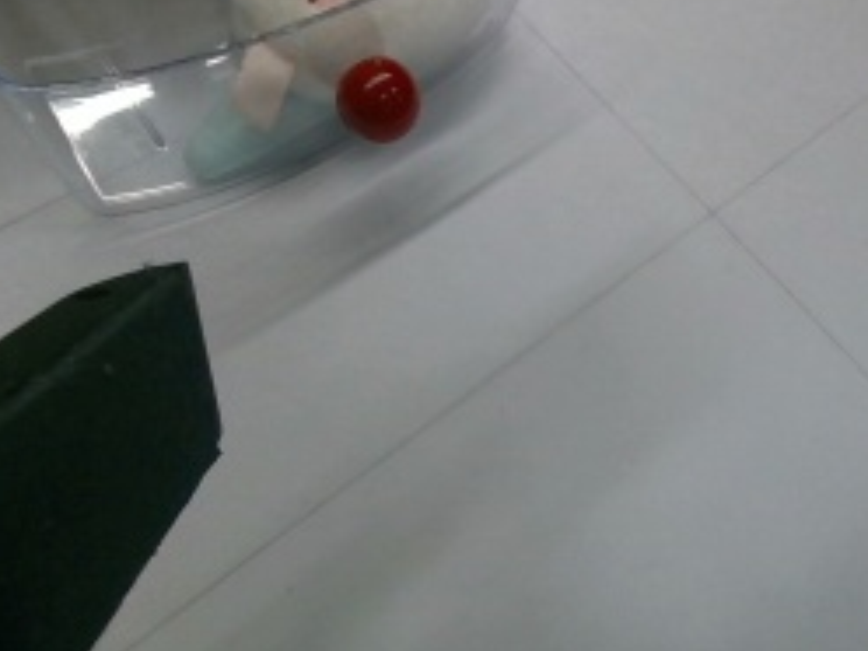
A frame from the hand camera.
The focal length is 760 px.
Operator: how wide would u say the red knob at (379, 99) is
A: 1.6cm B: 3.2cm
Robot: A
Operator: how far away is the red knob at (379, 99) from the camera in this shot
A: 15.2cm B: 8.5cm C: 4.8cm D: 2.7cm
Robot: A
